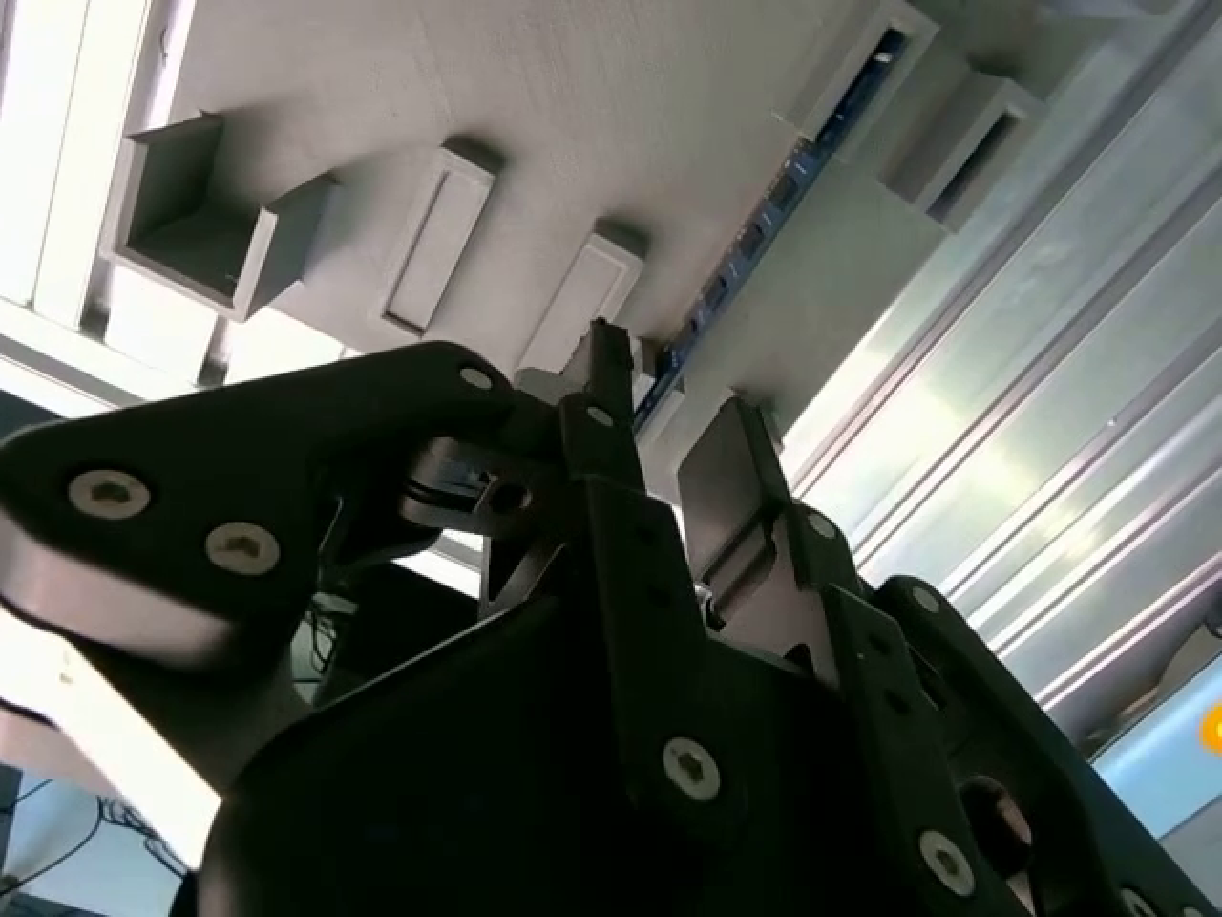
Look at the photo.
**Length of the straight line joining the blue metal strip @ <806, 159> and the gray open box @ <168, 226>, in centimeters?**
17.2 cm

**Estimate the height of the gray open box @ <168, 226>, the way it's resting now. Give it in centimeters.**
3.8 cm

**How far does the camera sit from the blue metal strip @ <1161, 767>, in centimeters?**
29.1 cm

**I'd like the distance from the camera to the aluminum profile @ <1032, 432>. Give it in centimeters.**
25.9 cm

